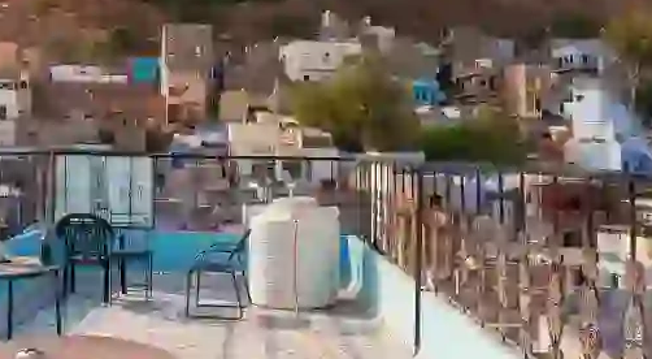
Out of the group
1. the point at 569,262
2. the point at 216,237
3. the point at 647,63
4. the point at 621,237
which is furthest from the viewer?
the point at 647,63

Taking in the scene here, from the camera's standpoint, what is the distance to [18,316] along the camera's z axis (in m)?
4.76

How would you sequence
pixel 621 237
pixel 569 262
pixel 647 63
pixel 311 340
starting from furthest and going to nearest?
pixel 647 63 > pixel 311 340 > pixel 569 262 > pixel 621 237

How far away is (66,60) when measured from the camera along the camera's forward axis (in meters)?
42.8

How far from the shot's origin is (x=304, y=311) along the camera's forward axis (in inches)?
195

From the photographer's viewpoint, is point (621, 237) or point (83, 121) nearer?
point (621, 237)

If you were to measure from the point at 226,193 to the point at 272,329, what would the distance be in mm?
3375

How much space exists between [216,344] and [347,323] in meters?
0.80

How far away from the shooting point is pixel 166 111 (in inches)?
1462

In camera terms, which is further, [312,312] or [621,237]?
[312,312]

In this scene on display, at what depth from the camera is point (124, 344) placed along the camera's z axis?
2.11m

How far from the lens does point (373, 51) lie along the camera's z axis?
137 ft

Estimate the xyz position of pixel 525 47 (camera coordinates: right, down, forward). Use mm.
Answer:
(9862, -6627, 48138)

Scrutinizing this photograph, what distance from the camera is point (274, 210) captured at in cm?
508

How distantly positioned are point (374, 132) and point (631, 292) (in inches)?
1302

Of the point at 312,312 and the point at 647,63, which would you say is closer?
the point at 312,312

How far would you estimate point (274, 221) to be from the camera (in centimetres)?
498

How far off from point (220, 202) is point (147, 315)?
3.50 meters

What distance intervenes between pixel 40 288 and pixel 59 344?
349 cm

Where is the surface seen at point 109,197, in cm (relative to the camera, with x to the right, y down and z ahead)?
(-144, 12, 613)

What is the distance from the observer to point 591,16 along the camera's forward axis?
50790 mm

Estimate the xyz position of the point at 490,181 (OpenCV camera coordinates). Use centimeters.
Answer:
(54, 1, 321)

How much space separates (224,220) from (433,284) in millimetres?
4077
